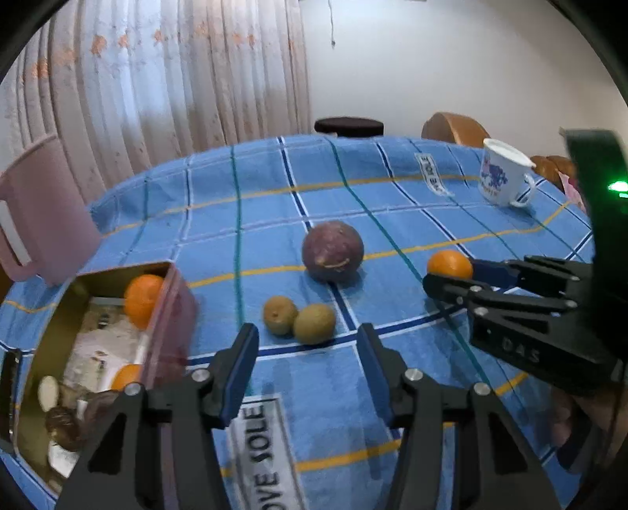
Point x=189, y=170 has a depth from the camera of 0.323 metres.
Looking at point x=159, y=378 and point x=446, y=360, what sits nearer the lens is point x=159, y=378.
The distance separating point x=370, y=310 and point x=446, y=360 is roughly 0.071 metres.
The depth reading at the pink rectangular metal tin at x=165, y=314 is 0.134 metres.
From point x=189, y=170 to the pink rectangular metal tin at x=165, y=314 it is 0.279 metres.
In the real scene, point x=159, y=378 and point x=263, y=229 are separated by 0.192 metres, point to point.
